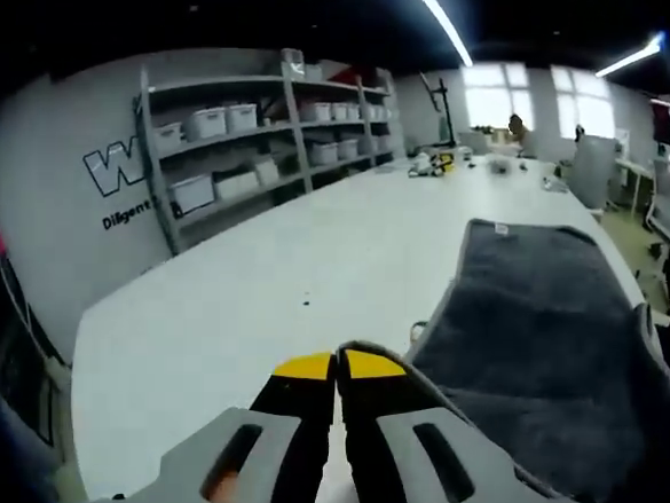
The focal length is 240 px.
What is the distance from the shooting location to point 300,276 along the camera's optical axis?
452 millimetres

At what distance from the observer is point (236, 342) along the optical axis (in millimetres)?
312

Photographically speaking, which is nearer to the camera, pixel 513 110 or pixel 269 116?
pixel 269 116

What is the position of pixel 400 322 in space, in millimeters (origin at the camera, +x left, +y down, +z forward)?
(-84, 92, 297)

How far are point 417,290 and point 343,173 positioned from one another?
12.061ft

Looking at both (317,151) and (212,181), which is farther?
(317,151)

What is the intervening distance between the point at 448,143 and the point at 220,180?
217.3 centimetres

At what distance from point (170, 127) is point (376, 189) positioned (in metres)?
1.719

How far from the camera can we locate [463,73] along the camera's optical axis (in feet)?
13.069

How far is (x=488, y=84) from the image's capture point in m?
3.760

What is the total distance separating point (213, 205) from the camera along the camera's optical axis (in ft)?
6.222

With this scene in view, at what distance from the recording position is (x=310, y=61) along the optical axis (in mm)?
3033

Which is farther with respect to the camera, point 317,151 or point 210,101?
point 317,151

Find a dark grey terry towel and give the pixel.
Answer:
(536,337)

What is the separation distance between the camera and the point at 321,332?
30.9 cm

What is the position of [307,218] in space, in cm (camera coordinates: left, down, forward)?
(9.0, -10.8, 78.5)

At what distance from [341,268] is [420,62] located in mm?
6226

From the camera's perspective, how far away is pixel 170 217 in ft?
4.989

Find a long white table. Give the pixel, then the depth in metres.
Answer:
(307, 268), 0.475 metres
